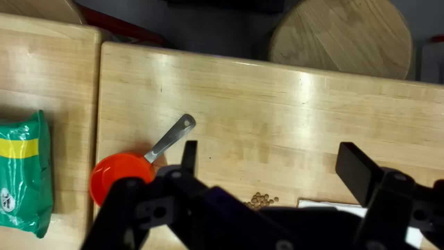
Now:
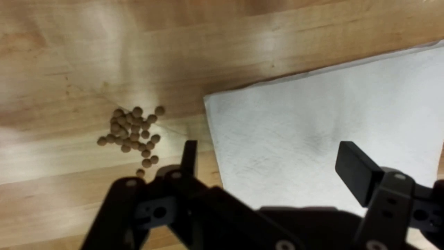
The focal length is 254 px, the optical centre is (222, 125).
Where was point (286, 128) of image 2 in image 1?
hidden
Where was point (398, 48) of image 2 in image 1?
hidden
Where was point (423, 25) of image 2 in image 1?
hidden
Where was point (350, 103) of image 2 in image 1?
hidden
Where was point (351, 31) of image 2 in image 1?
hidden
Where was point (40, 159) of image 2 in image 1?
hidden
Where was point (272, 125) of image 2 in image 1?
hidden
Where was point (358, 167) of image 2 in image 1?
on the gripper
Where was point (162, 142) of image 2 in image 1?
hidden
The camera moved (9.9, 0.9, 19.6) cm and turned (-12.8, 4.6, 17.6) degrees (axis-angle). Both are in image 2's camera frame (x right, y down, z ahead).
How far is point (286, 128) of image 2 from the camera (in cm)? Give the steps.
Match in image 1: hidden, so can't triangulate
Estimated depth ~ 17.4 cm
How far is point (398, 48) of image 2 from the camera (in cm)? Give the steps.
Match in image 1: hidden, so can't triangulate
Estimated depth ~ 16.1 cm
